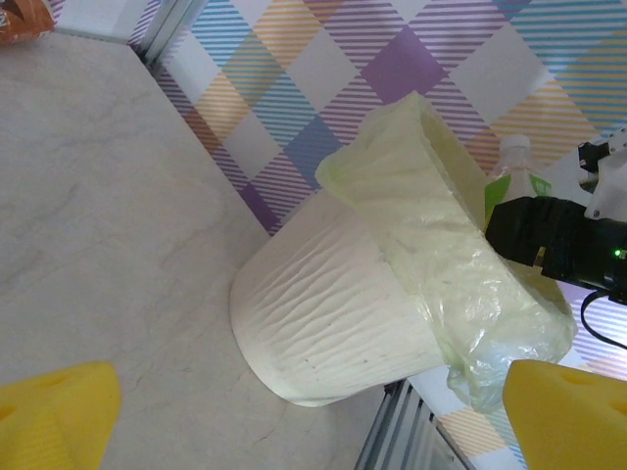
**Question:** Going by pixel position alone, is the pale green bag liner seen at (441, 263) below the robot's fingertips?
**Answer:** No.

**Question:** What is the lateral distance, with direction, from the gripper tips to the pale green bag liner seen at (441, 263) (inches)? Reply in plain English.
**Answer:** The lateral move that lines the hand up with the pale green bag liner seen at (441, 263) is 4.0 in to the right.

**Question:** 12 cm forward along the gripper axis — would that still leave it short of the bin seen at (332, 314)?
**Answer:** Yes

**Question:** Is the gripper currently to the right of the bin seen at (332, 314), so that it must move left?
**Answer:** No

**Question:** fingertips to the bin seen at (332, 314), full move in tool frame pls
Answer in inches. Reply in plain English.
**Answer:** The fingertips will meet the bin seen at (332, 314) after a gripper-frame move of 0.9 in to the right, 6.1 in down and 9.0 in forward.

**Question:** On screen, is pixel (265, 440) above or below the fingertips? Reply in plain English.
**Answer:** In the photo, pixel (265, 440) is below the fingertips.

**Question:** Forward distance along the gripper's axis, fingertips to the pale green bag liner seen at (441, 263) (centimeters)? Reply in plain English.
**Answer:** The along-axis distance from the fingertips to the pale green bag liner seen at (441, 263) works out to 18.7 cm.

